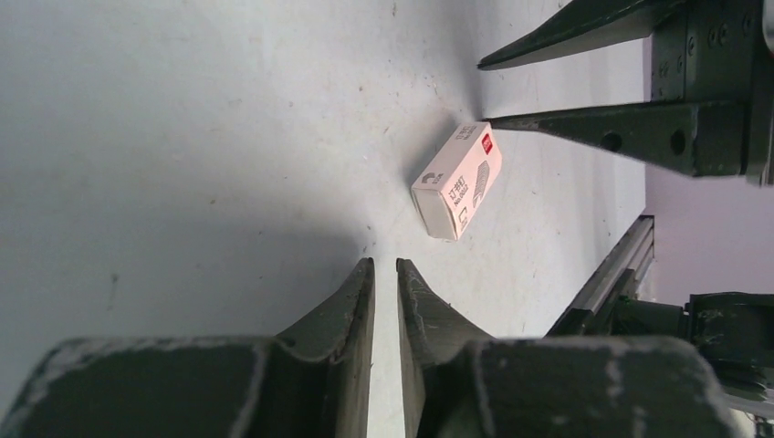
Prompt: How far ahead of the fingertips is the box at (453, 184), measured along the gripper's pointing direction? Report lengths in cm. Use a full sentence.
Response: Projected onto the approach axis, the distance from the fingertips to the box comes to 3.6 centimeters.

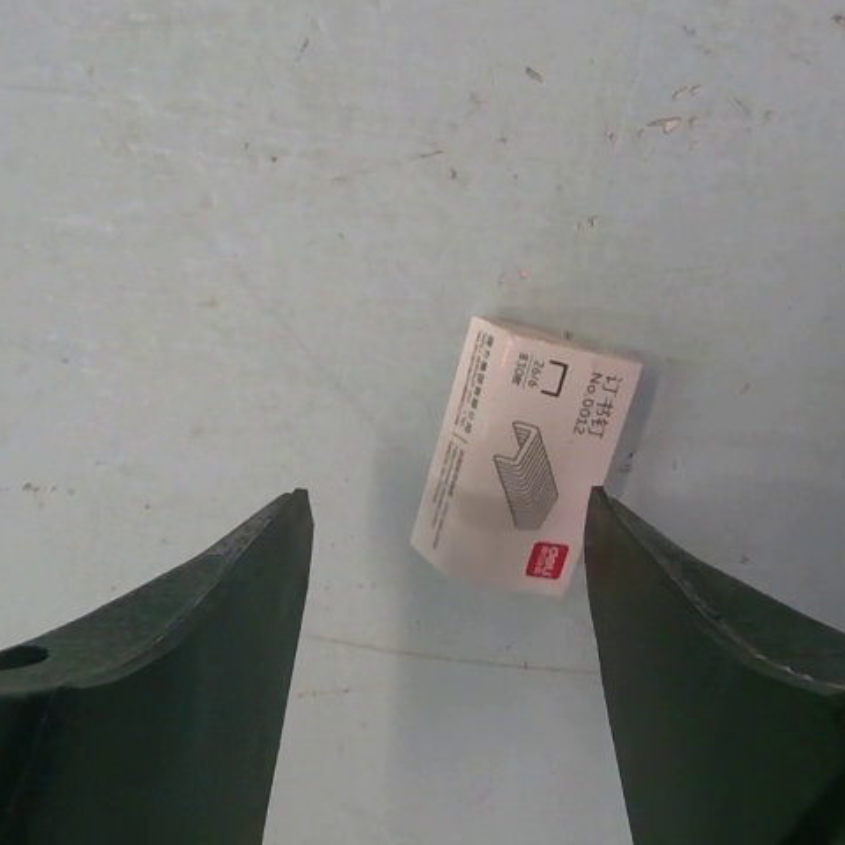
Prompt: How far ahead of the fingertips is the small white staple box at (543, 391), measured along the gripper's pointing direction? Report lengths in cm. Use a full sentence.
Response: Projected onto the approach axis, the distance from the fingertips to the small white staple box comes to 1.9 centimeters.

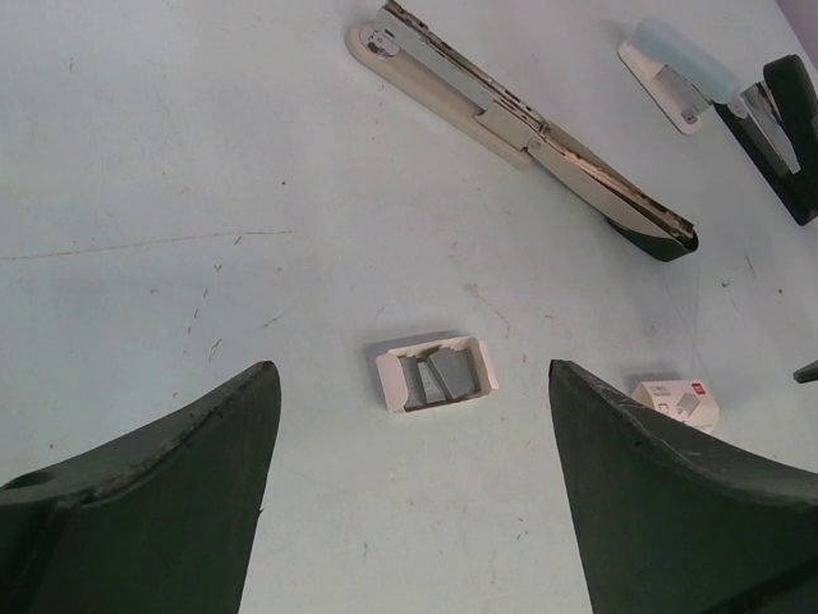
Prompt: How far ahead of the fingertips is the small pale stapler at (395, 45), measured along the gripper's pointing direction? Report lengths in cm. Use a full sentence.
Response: Projected onto the approach axis, the distance from the fingertips to the small pale stapler at (395, 45) comes to 28.8 centimeters.

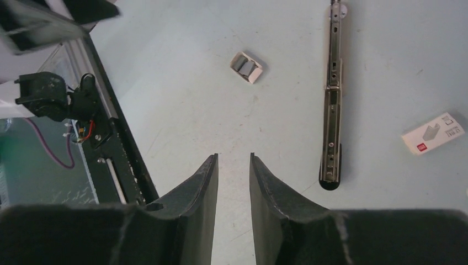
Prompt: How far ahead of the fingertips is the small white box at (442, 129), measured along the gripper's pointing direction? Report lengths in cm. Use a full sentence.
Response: Projected onto the approach axis, the distance from the fingertips to the small white box at (442, 129) comes to 9.7 centimeters.

